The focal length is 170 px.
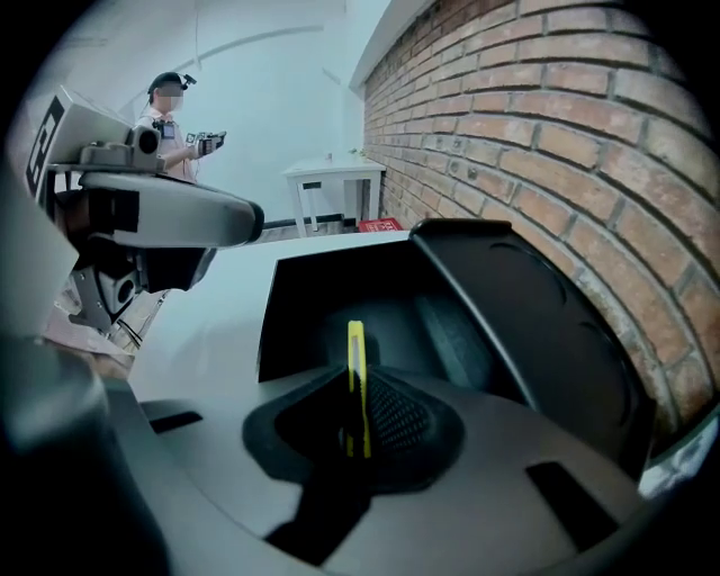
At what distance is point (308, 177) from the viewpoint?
0.817 metres

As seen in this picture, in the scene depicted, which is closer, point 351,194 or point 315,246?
point 315,246

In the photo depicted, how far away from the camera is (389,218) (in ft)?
2.698

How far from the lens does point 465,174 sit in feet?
1.120

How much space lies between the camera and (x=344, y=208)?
5.821ft

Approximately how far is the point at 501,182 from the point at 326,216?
186.1 centimetres

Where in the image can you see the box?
(316, 299)

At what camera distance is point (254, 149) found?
48.01 inches

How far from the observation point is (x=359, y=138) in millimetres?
1288

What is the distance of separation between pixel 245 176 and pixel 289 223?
70.9cm

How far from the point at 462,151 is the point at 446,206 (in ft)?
0.527

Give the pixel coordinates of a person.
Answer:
[170,118]

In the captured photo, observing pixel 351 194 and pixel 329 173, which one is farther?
pixel 351 194

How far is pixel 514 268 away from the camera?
0.370 feet

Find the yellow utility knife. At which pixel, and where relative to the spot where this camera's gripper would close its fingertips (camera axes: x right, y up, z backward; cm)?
(356,377), offset (0.3, -0.8, 0.1)

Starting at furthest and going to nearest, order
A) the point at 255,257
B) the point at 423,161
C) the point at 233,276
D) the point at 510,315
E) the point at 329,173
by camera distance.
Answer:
the point at 329,173, the point at 423,161, the point at 255,257, the point at 233,276, the point at 510,315

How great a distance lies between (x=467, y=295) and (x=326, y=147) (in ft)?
6.108

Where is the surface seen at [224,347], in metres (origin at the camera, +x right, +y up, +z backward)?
(-0.151, -0.067, -0.150)

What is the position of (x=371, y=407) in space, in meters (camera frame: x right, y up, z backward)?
(0.006, -0.077, -0.093)

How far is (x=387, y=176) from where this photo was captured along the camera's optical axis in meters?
0.863
